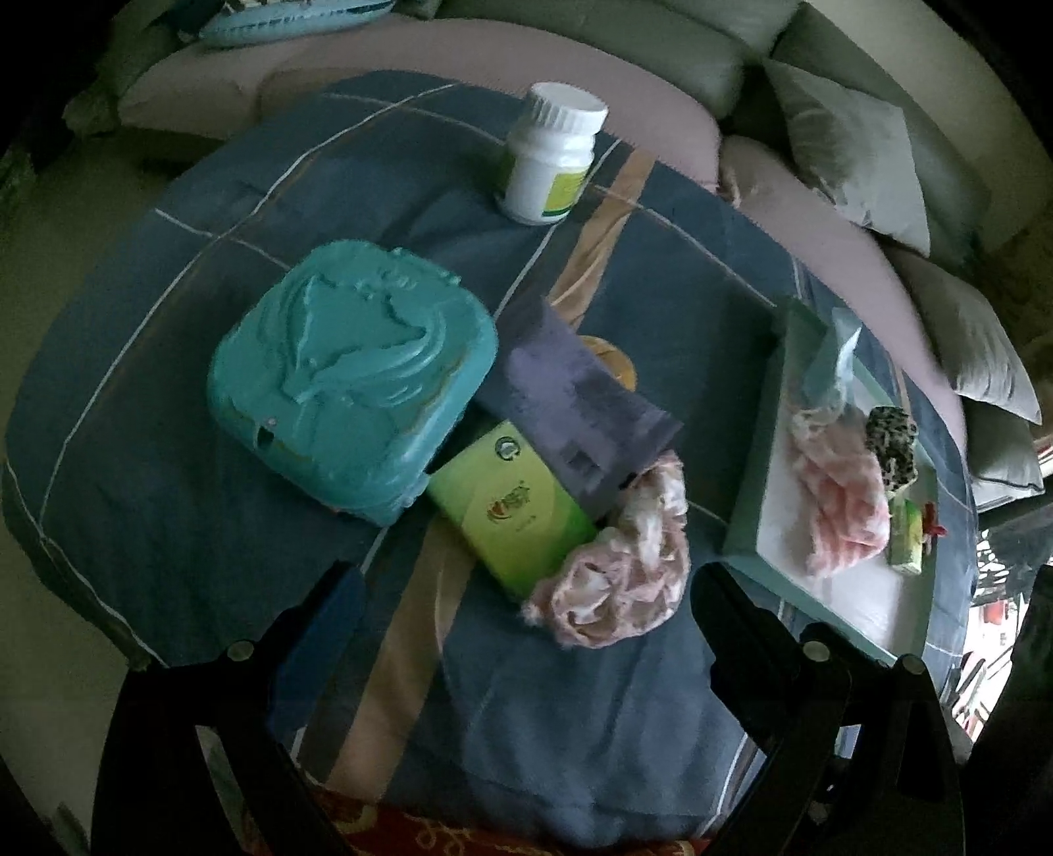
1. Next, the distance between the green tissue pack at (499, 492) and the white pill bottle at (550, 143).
205 mm
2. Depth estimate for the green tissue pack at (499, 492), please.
164 mm
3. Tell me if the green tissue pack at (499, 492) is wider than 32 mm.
Yep
